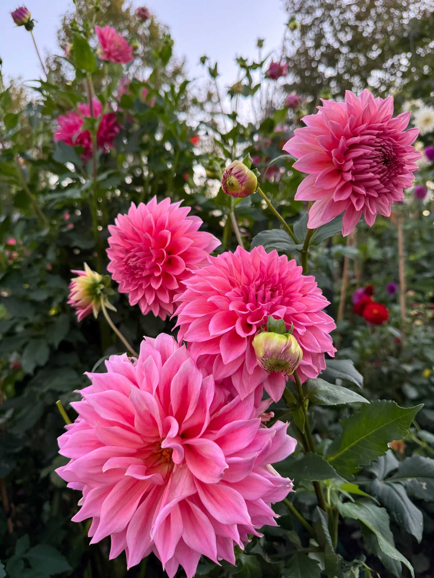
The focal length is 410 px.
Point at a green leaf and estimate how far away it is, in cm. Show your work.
Pixel: (369, 435)
Opposite edges: (332, 464), (421, 405)
Span in the image = sqrt((421 - 332)^2 + (464 - 405)^2) = 107 px
Physical span ≈ 9.4 cm
Depth = focal length * physical span / span in the image = 410 * 9.4 / 107 = 36.0 cm
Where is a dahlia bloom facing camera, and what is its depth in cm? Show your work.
Pixel: (244, 314)
Opposite edges: (177, 301), (329, 332)
Span in the image = sqrt((329 - 177)^2 + (332 - 301)^2) = 155 px
Physical span ≈ 10.6 cm
Depth = focal length * physical span / span in the image = 410 * 10.6 / 155 = 28.0 cm
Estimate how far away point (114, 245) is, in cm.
39.5
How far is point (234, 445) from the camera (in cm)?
25.7
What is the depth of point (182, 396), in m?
0.277
